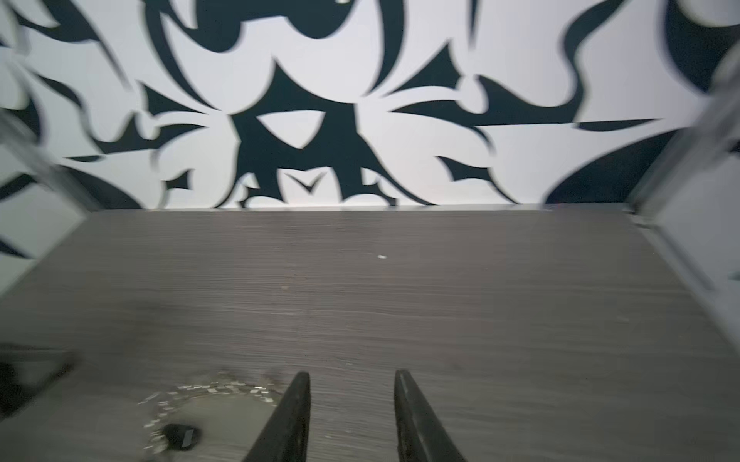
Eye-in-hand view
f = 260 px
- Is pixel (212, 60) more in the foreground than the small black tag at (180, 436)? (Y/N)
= N
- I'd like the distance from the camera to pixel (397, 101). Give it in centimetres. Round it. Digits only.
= 40
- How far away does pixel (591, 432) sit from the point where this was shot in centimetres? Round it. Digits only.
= 25
